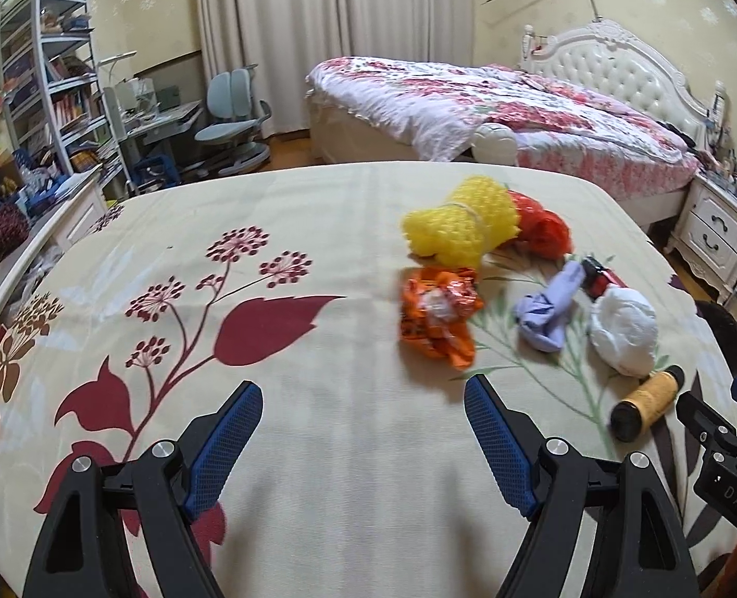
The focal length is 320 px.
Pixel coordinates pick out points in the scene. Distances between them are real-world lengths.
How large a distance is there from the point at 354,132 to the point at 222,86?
5.172ft

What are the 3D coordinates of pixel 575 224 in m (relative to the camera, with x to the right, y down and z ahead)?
(0.217, -0.078, 0.277)

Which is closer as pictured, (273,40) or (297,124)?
(273,40)

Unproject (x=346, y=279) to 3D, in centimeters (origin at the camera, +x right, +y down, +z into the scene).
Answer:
(-1.6, -1.4, 22.4)

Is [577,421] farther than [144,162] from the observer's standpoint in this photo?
No

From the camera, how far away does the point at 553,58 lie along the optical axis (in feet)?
5.914

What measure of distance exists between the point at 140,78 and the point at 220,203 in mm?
2870

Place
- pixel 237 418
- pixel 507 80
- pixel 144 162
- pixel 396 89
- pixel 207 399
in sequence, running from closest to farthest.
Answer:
pixel 237 418 → pixel 207 399 → pixel 396 89 → pixel 144 162 → pixel 507 80

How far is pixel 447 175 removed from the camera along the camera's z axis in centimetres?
35.3

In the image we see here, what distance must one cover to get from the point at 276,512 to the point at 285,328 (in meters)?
0.111

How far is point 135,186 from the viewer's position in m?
1.392

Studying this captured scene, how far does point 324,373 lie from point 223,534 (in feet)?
0.335

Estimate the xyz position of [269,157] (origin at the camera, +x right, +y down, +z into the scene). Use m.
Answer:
(-0.771, -1.110, 2.243)

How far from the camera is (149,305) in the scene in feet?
0.700

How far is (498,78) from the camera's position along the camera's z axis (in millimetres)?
1741

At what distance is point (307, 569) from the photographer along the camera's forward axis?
9.6cm

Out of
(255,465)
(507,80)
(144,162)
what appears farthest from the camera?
(507,80)

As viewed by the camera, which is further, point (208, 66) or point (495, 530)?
point (208, 66)

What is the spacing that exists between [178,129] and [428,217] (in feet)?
6.880

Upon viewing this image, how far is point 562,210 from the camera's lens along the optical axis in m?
0.296

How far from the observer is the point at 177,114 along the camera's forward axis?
1.560 meters

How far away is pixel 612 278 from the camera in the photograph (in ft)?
0.610

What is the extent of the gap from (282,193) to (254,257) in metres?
0.120
